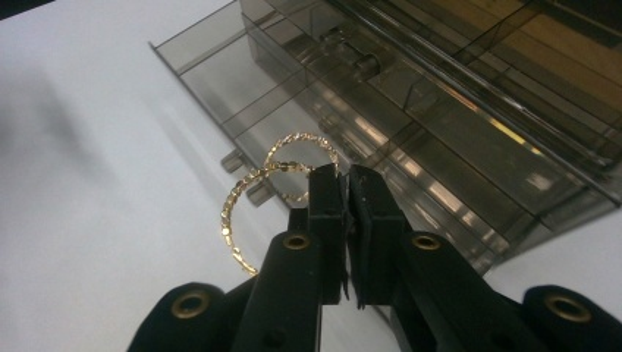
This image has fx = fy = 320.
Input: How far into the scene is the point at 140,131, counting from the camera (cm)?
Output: 24.8cm
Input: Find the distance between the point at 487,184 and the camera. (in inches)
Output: 5.5in
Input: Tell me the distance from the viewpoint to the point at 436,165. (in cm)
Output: 16.4cm
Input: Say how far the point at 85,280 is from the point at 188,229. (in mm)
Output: 67mm
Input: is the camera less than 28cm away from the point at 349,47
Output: Yes
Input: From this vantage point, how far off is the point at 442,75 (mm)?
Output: 126mm
